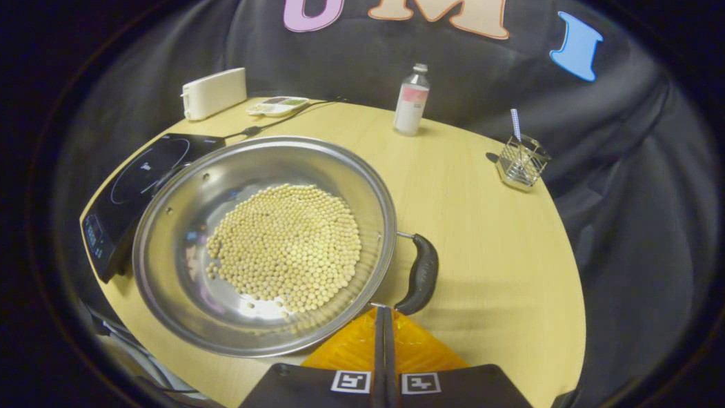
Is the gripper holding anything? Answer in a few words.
Nothing that can be seen
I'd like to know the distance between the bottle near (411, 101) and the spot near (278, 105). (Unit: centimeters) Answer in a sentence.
They're about 37.0 centimeters apart.
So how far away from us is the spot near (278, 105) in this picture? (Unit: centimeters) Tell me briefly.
About 54.4 centimeters from the camera.
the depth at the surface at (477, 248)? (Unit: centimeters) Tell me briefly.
25.3 centimeters or so.
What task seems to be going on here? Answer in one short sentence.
The gripper seems to be set up for a cooking-style task with a metal pan of small, pale, round pieces.
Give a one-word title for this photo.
Cooking
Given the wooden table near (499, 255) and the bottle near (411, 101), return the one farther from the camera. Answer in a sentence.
The bottle is deeper.
